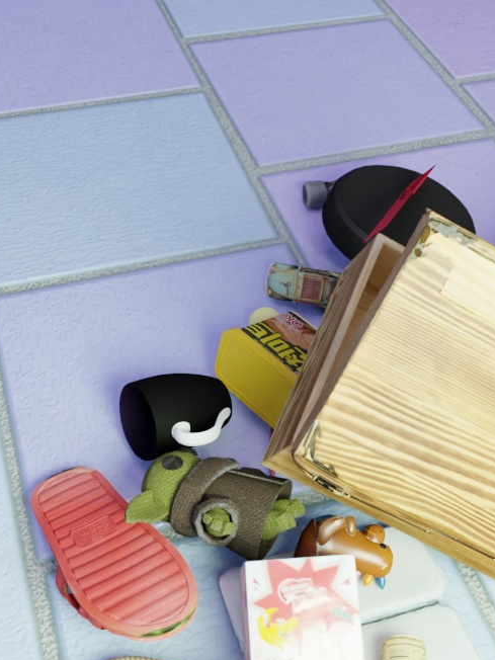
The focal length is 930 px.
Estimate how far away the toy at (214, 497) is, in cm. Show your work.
Edges: (143, 478), (295, 525)
Actual span ~ 14.9 cm
Apparent span = sqrt((295 - 143)**2 + (525 - 478)**2) = 159 px
Distance from the camera = focal length * actual span / apparent span = 930 * 14.9 / 159 = 87.2 cm
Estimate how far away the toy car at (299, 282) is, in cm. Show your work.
Edges: (266, 278), (333, 290)
Actual span ~ 8.4 cm
Apparent span = sqrt((333 - 266)**2 + (290 - 278)**2) = 68 px
Distance from the camera = focal length * actual span / apparent span = 930 * 8.4 / 68 = 114.9 cm
